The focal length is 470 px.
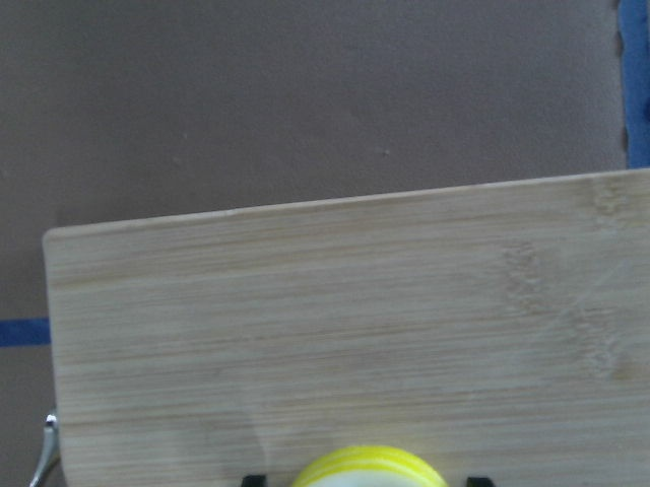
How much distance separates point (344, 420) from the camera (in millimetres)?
153

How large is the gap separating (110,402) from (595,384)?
0.158 meters

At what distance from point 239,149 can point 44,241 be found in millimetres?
73

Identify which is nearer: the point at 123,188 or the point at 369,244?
the point at 369,244

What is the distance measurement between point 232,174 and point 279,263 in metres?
0.042

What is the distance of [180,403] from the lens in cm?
15.6

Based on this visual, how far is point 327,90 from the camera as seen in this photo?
171mm

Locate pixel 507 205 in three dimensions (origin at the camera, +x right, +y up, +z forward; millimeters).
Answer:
(58, 12, 150)

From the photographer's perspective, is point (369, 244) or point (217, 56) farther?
point (217, 56)

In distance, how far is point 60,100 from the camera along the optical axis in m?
0.176

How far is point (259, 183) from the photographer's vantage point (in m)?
0.172

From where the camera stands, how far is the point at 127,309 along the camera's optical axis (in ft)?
0.515

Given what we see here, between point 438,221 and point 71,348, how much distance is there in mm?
129

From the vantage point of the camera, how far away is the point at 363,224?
0.152m

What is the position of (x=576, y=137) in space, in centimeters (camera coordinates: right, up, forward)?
(8.8, 3.7, 16.5)

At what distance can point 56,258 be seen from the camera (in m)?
0.158

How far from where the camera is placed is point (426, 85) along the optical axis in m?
0.169

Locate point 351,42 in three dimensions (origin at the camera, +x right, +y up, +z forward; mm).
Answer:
(9, 73, 170)

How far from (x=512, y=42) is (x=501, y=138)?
35mm

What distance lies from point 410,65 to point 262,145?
0.199ft
